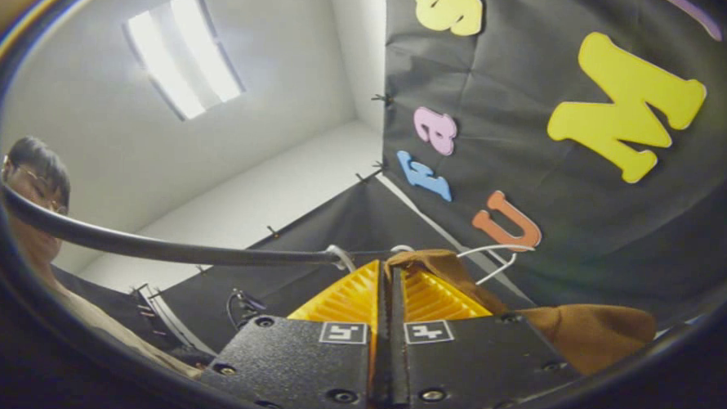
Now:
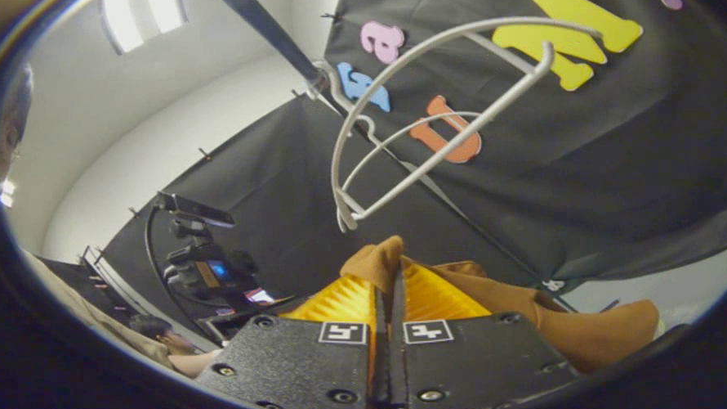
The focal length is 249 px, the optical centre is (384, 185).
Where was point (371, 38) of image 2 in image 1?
[424, 126]
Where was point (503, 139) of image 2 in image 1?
[563, 232]
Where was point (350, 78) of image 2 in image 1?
[410, 167]
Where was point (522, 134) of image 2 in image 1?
[578, 228]
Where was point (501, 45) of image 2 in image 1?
[556, 137]
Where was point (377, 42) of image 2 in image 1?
[431, 131]
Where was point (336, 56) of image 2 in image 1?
[394, 143]
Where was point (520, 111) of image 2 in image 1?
[576, 206]
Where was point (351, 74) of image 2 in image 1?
[411, 163]
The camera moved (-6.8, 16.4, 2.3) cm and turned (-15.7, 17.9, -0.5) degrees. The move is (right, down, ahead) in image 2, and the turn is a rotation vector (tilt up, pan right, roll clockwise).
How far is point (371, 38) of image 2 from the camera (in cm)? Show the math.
Same point in image 1: (424, 126)
Lens distortion: too large to triangulate
Depth ≈ 82.3 cm
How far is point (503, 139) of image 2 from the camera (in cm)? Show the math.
Same point in image 1: (563, 232)
Lens distortion: too large to triangulate
Depth ≈ 77.1 cm
